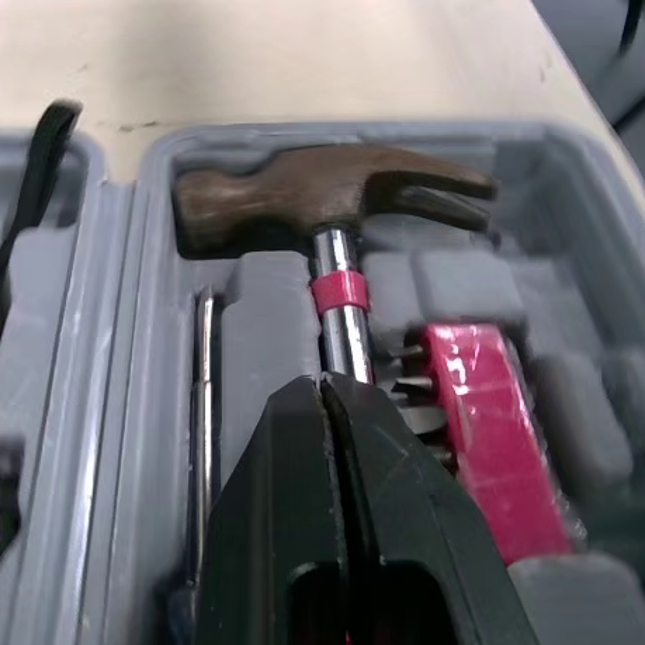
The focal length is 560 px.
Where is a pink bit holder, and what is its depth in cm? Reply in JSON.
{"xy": [484, 420], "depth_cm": 9.7}
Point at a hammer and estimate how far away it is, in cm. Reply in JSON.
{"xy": [322, 196], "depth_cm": 12.8}
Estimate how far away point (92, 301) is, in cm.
10.7
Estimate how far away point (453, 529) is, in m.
0.06
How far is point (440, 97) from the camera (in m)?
0.17
